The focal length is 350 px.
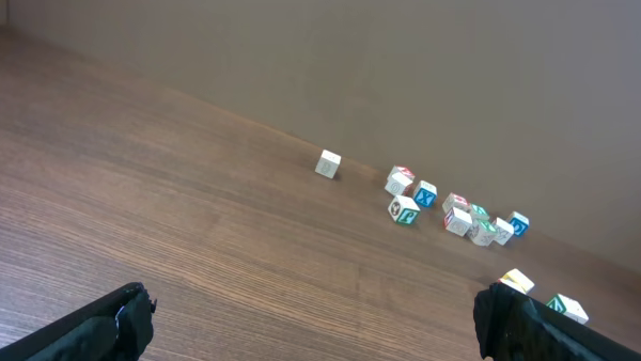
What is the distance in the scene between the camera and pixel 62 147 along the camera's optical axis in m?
0.364

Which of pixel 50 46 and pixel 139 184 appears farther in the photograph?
pixel 50 46

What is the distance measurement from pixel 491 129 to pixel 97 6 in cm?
67.8

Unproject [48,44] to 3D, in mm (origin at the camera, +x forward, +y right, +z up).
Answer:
(552, -440, 220)

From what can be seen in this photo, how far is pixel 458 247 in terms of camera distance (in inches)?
20.24

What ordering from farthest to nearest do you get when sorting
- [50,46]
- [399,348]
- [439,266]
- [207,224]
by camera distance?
1. [50,46]
2. [439,266]
3. [207,224]
4. [399,348]

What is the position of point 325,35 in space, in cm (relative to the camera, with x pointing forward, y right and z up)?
(53.9, 0.8, 22.6)

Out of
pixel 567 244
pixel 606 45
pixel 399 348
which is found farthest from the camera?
pixel 567 244

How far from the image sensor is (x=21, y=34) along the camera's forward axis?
546mm

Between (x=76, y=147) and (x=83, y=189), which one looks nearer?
(x=83, y=189)

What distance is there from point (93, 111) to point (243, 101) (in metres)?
0.231

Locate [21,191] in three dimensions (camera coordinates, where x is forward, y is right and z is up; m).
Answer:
(0.298, -0.260, -0.010)

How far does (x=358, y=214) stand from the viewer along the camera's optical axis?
483 mm

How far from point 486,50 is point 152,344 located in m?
0.569

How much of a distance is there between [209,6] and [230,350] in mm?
493

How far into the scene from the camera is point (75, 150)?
1.207ft

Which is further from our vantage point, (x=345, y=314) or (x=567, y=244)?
(x=567, y=244)

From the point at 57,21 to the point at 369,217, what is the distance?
0.593 metres

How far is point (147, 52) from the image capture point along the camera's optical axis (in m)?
0.574

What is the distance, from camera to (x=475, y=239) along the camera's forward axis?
54.8cm

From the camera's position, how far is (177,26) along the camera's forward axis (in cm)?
54.9

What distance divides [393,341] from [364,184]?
11.28 inches

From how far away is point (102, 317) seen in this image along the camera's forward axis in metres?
0.075
